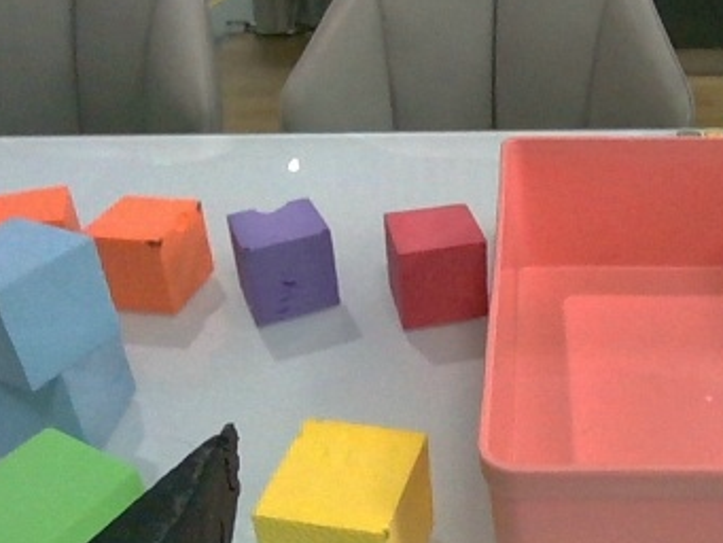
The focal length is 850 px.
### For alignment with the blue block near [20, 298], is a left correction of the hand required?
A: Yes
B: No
A

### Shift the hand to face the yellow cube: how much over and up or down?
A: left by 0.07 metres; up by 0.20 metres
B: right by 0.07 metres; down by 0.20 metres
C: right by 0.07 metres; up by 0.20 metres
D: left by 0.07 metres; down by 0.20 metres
D

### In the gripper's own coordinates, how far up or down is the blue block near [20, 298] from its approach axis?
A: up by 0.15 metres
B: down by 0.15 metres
B

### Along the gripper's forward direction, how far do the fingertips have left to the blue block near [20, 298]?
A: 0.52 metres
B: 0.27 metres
B

